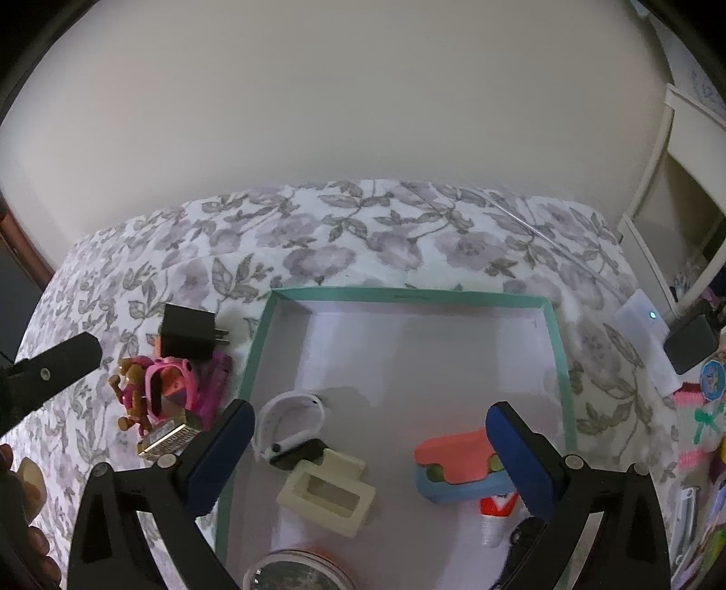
The 3D distance between the spot at (568, 461) and the teal-rimmed box near (560, 363) comes to 5 inches.
The distance separating the spot at (539, 268) and the spot at (378, 228) is roughly 7 inches.
Judging by eye, the teal-rimmed box near (560, 363) is 7 inches from the camera.
Seen from the camera, the spot at (378, 228) lies at a depth of 12 inches.
Between the spot at (543, 447) and the spot at (249, 526), the one closer to the camera is the spot at (543, 447).
